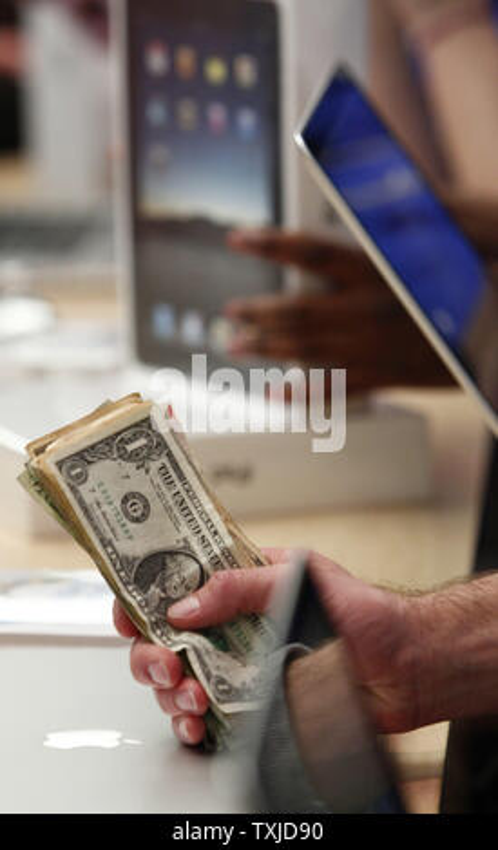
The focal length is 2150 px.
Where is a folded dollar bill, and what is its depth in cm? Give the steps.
Pixel: (154, 539)
Opposite edges: (82, 420), (256, 706)
Size in pixels = √((256 - 82)² + (706 - 420)²) = 335 px
True size ≈ 13.5 cm
Depth = focal length × true size / size in pixels = 2150 × 13.5 / 335 = 86.6 cm
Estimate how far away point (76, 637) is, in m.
1.000
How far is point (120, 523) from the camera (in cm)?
86.3
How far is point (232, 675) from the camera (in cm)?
86.3
